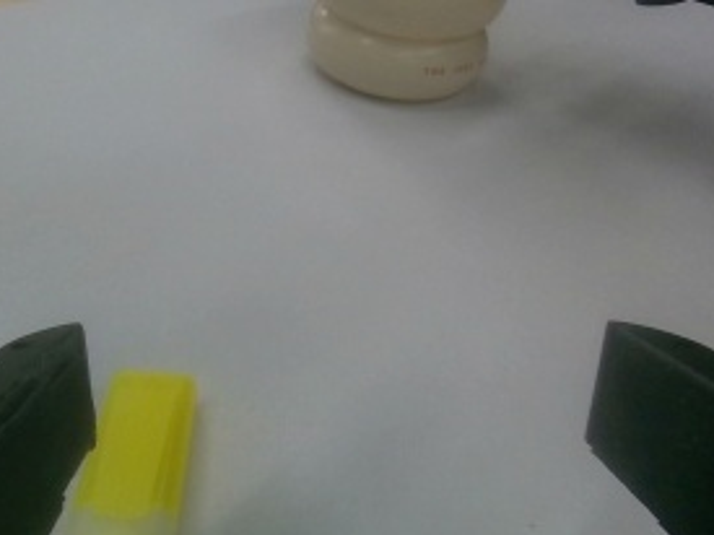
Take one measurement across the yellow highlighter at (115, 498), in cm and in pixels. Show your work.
Real size: about 2.3 cm
Opposite edges: (77, 493), (180, 508)
Size in the image = sqrt((180 - 77)^2 + (508 - 493)^2) = 104 px
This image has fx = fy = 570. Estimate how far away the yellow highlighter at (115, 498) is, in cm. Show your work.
Distance from the camera = focal length * real size / size in the image = 570 * 2.3 / 104 = 12.6 cm
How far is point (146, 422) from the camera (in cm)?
14.1
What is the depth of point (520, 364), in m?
0.18
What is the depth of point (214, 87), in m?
0.30
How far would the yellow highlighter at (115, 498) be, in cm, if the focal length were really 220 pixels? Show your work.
Distance from the camera = focal length * real size / size in the image = 220 * 2.3 / 104 = 4.9 cm
